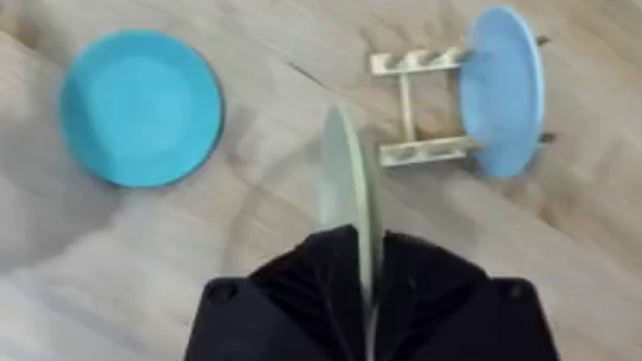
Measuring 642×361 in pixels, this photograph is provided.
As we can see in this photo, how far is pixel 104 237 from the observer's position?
0.454 metres

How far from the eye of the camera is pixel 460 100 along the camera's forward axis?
0.451 meters

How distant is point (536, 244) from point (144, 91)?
12.72 inches

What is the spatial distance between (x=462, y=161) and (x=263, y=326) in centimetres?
34.6

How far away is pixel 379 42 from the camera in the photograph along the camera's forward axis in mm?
452

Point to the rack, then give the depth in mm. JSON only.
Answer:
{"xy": [425, 108], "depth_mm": 453}

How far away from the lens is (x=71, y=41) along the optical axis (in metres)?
0.448

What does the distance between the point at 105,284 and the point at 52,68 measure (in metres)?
0.164

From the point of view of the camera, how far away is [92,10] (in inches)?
17.63

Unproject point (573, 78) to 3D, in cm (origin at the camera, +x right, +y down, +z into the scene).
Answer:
(19.9, -8.1, 45.5)

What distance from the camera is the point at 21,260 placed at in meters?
0.453

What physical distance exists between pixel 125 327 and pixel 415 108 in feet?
0.910

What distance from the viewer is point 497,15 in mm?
375

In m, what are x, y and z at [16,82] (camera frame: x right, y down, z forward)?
(-0.220, -0.071, 0.448)

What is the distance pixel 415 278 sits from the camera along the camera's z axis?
0.508 feet
